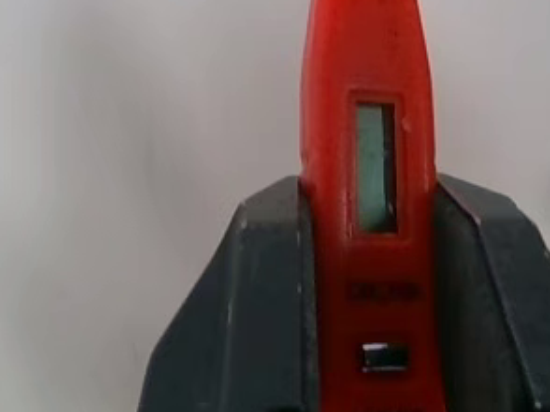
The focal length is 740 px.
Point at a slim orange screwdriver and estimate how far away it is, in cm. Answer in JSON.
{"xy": [367, 143], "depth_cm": 8.7}
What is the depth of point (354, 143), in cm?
8.7
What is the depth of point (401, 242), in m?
0.085
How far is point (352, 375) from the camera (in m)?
0.083
